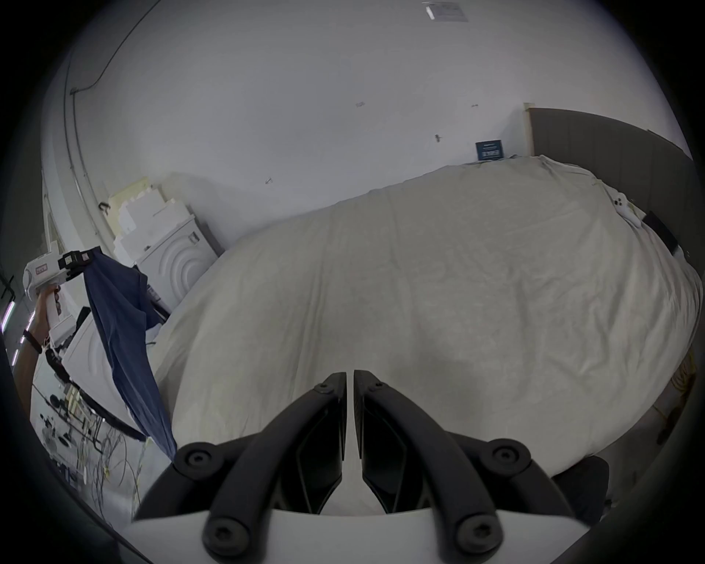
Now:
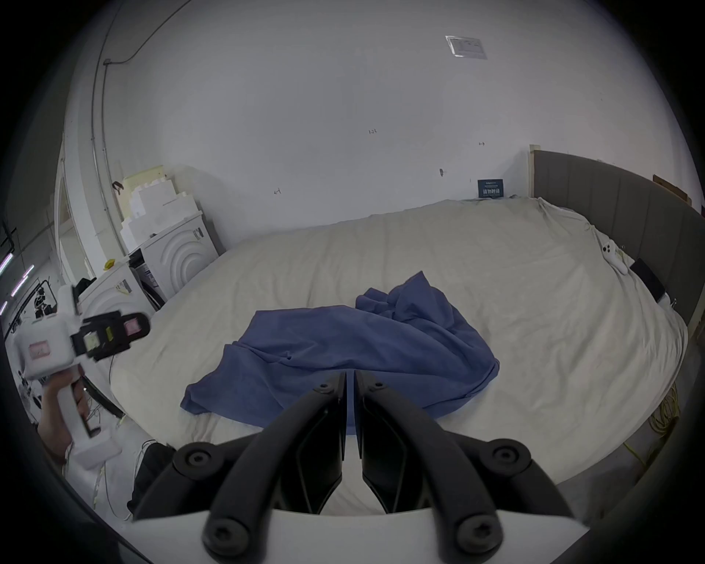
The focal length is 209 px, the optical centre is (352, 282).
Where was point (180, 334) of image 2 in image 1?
[188, 344]
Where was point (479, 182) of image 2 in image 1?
[477, 145]
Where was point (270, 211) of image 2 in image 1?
[264, 203]
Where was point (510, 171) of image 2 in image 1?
[506, 131]
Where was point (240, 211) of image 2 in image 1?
[233, 208]
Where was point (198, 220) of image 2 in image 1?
[191, 224]
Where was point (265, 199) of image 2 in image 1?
[257, 191]
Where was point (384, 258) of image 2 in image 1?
[395, 230]
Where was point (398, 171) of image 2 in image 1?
[392, 142]
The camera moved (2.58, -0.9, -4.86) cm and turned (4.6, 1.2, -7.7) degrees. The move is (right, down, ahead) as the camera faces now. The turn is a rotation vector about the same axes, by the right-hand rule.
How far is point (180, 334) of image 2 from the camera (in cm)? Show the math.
Same point in image 1: (188, 344)
Lens distortion: too large to triangulate
Estimated depth: about 54.1 cm
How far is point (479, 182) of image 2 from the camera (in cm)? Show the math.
Same point in image 1: (477, 145)
Lens distortion: too large to triangulate
Estimated depth: about 98.8 cm
